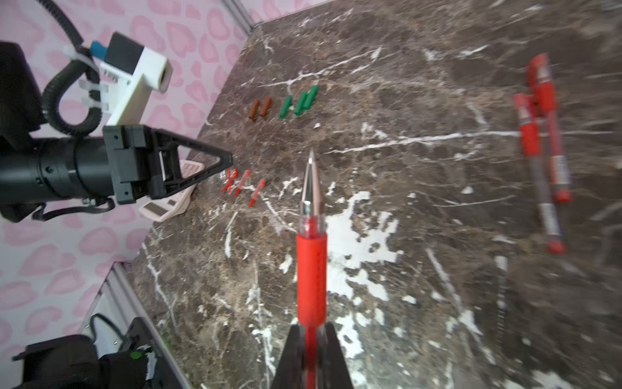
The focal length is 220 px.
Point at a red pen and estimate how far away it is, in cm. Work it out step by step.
Position in the image: (314, 308)
Edge pixels: (297, 269), (326, 269)
Span in pixels = 326 - 297 = 29 px
Actual span: about 1.0 cm
Distance from the camera = focal length * actual span / span in pixels = 220 * 1.0 / 29 = 7.6 cm
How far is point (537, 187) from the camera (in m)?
0.198
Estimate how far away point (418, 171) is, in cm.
25.7
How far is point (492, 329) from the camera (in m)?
0.182
